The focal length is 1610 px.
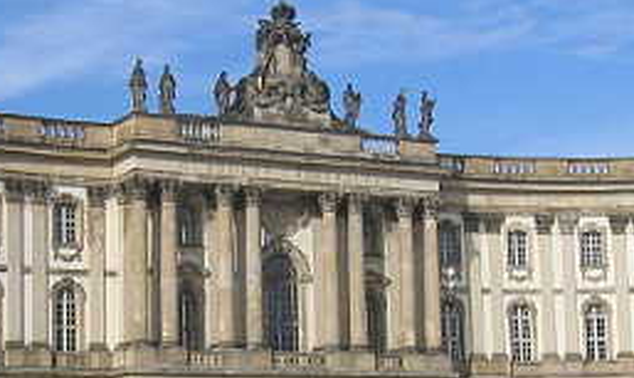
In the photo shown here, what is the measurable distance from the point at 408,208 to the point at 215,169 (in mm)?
10101

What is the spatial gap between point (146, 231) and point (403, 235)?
506 inches

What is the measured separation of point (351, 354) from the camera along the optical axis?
7403 centimetres

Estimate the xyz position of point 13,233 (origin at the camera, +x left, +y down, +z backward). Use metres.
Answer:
(13.21, 1.91, -69.57)

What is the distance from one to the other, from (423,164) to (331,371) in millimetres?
11371

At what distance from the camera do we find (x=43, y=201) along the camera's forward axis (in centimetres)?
7055

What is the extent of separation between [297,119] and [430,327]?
11.7m

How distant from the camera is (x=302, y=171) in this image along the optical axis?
7439cm

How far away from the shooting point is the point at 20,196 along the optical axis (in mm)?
69998

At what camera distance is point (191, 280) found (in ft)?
237

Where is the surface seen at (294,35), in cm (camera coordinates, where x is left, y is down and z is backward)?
(108, -725, -7728)

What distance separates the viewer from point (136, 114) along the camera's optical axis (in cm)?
7152

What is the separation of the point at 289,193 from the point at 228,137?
3.94 meters

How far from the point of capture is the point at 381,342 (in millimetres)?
76858

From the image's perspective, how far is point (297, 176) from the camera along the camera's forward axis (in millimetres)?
74237

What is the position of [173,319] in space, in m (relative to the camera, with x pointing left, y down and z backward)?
(6.22, 5.69, -69.83)

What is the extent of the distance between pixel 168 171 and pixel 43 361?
397 inches

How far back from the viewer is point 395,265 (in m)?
76.4
